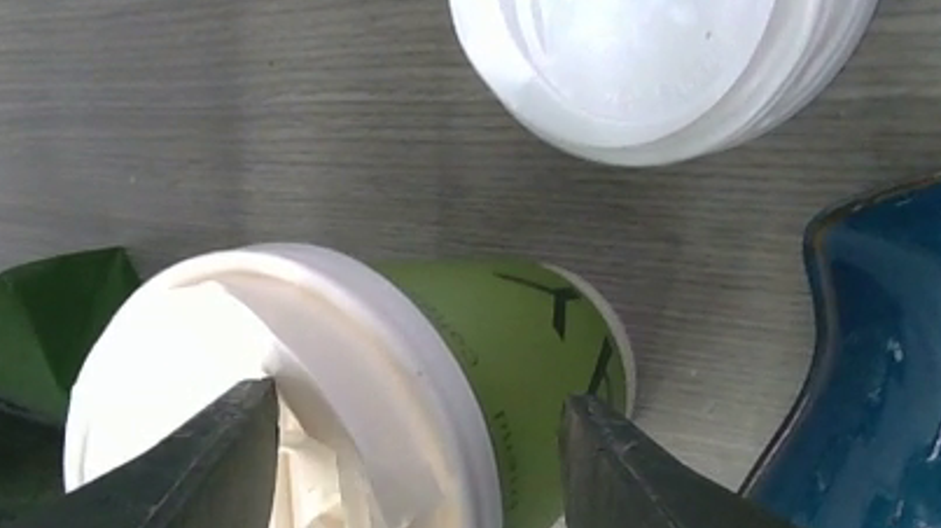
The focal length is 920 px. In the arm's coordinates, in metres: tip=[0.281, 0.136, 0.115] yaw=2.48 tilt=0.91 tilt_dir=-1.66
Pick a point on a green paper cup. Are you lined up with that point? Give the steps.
Green paper cup: pixel (426, 377)
Where the gripper would land if lowered vertically: (416, 415)
Error right in the image ~ 0.005 m
Error up in the image ~ 0.008 m
Image right, in the arm's axes = (cos(yaw), sin(yaw)) = (cos(2.48), sin(2.48)) = (-0.789, 0.614)
Image up, in the arm's axes = (-sin(yaw), cos(yaw)) = (-0.614, -0.789)
Move = error right * image right + error up * image up = 0.005 * (-0.789, 0.614) + 0.008 * (-0.614, -0.789) = (-0.009, -0.003) m
Goal = tip + move = (0.281, 0.136) + (-0.009, -0.003) = (0.272, 0.133) m
Distance to move = sqrt((-0.009)**2 + (-0.003)**2) = 0.009 m
Lined up (within 0.02 m)? 0.009 < 0.02, so yes
